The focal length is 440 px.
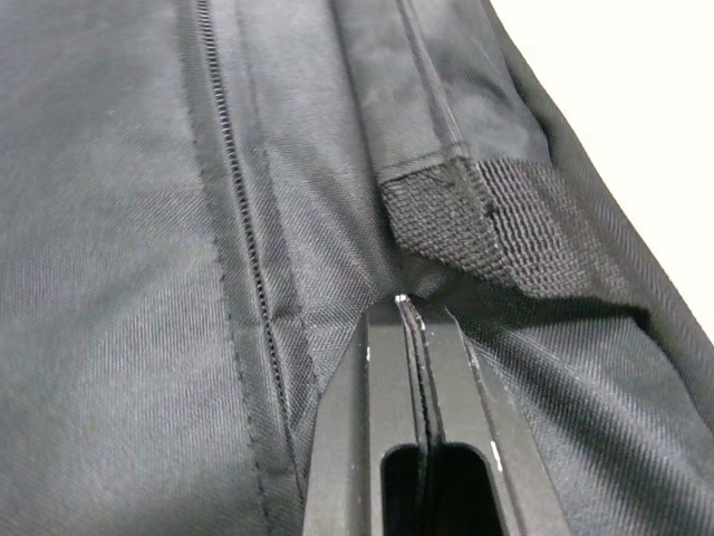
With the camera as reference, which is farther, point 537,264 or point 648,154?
point 648,154

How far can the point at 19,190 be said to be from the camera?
10.5 cm

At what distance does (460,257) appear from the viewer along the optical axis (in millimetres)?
84

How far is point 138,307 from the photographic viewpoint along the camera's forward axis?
0.093 meters

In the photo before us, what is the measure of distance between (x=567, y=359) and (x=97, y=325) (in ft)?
0.316

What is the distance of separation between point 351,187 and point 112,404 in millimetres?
68

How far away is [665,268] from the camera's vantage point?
0.335 ft

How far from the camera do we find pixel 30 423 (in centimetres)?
7.9

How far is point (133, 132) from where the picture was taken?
11.2cm

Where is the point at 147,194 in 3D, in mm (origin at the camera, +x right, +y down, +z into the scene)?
(-51, -17, 105)

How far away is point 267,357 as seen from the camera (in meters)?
0.085

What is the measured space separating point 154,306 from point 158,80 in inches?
2.55

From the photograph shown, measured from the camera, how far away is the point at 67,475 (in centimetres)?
7.6

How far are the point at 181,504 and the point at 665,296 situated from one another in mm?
107

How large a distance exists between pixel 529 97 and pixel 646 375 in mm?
81

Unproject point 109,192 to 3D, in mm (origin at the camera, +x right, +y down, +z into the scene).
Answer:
(-60, -18, 105)

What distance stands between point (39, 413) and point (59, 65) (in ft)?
0.317

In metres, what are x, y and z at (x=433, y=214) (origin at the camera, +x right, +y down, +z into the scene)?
(0.014, -0.010, 0.087)

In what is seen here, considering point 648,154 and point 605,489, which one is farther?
point 648,154

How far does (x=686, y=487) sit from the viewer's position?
7.4 cm
